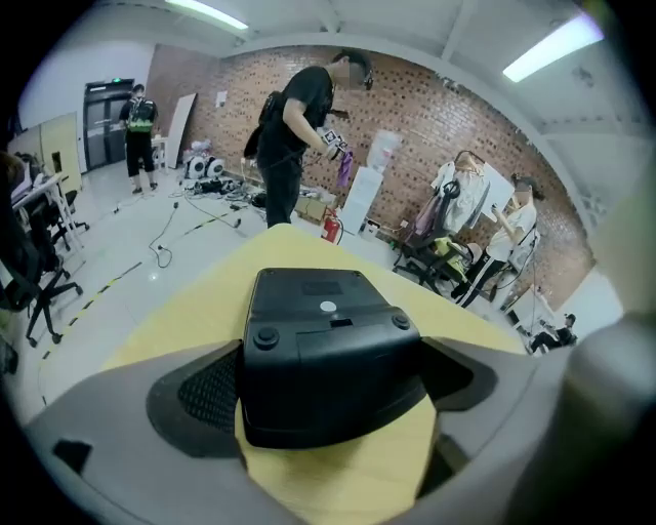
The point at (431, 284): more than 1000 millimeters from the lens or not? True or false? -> true
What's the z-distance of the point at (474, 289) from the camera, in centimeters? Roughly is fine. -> 123 centimeters or so.
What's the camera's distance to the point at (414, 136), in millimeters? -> Approximately 1488 millimeters.
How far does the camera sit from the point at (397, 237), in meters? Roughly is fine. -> Depth: 2.25 meters.
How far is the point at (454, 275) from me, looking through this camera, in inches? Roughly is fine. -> 50 inches or so.
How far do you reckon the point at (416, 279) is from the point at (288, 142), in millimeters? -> Roughly 1910 millimeters in a straight line.
